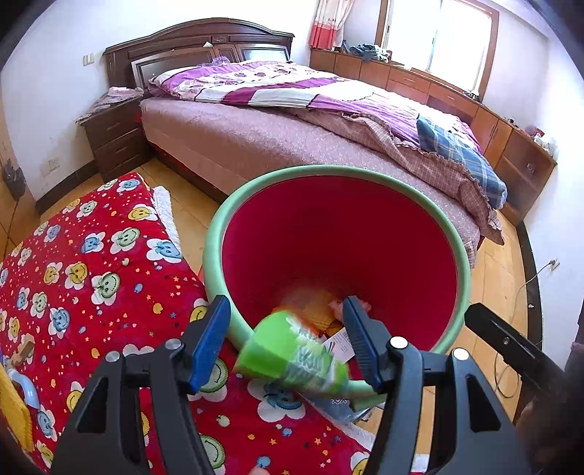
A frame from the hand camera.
(1) Estimate the camera's range to the surface at (341,163). [m] Just the number.
Solution: 0.544
(2) Quick one: depth of the surface at (147,125) in m? Just the number.
Solution: 1.076
(3) the depth at the surface at (378,344) in m? Just the number.
Solution: 0.075
(4) Which has more distance from the camera: the surface at (246,269) or the surface at (229,270)?
Solution: surface at (246,269)
(5) How far would I have to move to get from the surface at (341,163) to the surface at (246,269) in a straight line in m? Just the number.
Solution: 0.420
(6) Depth estimate for the surface at (403,150), please. [m] Just the number.
Solution: 0.520
(7) depth of the surface at (262,188)
[m] Just the number.
Solution: 0.229
